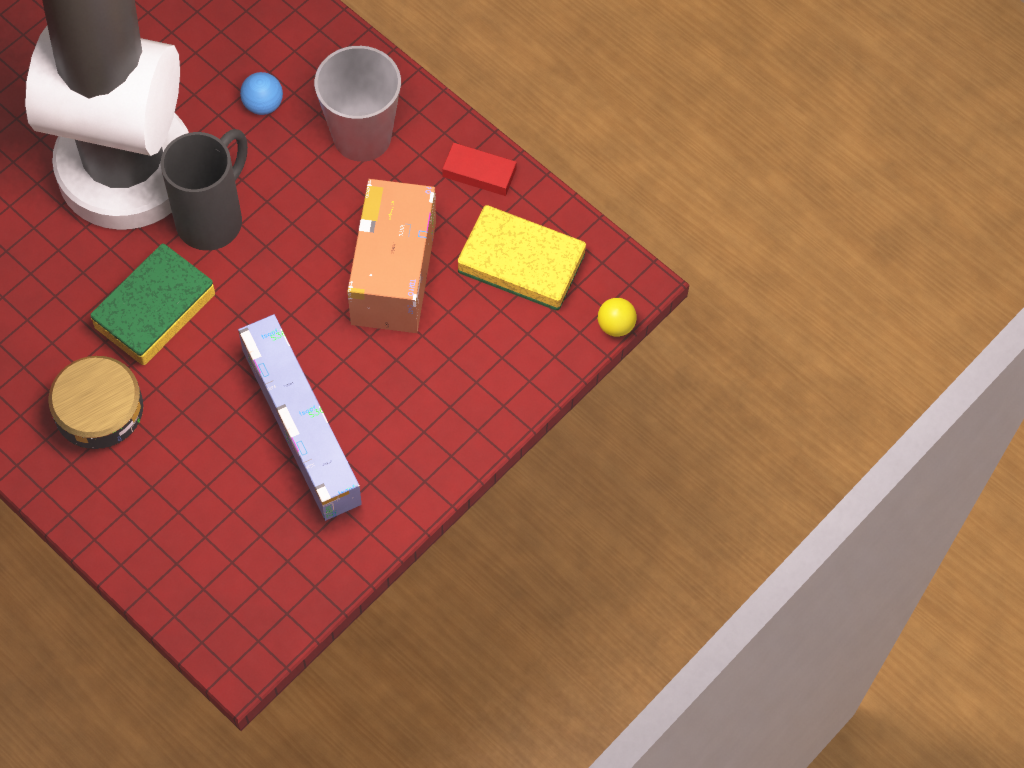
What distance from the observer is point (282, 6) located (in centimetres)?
224.1

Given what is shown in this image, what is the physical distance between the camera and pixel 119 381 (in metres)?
2.02

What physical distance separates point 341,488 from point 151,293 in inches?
11.20

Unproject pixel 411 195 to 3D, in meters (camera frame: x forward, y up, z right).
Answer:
(2.065, 0.182, -0.097)

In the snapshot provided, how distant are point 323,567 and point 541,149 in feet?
3.75

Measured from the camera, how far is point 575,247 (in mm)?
2097

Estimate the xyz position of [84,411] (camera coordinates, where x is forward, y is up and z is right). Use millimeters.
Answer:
(2001, -26, -399)

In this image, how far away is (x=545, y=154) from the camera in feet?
9.78

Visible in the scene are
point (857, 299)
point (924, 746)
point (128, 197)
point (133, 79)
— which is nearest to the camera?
point (133, 79)

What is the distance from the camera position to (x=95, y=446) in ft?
6.60

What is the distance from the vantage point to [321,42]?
222.3 cm

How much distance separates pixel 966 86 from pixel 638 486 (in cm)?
78.4

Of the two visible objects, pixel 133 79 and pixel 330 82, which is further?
pixel 330 82

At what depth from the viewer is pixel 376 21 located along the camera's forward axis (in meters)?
3.07

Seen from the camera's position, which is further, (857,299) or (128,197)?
(857,299)

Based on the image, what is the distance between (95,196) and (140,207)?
0.05 meters

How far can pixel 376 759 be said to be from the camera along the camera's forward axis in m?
2.61
